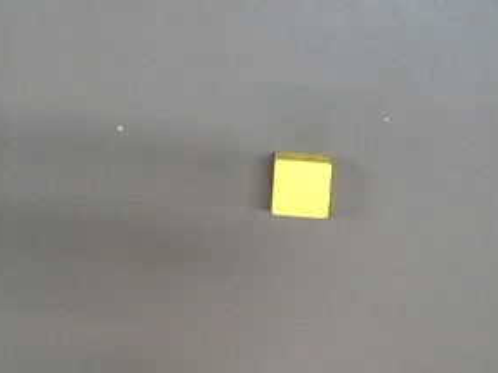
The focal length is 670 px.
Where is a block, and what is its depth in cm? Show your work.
Location: (301, 186)
Edge pixels: (299, 217), (303, 152)
Apparent span = sqrt((303 - 299)^2 + (217 - 152)^2) = 65 px
Actual span: about 5.6 cm
Depth = focal length * actual span / apparent span = 670 * 5.6 / 65 = 57.7 cm
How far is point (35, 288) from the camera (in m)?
0.655
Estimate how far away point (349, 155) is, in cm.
62.4
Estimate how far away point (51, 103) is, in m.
0.625
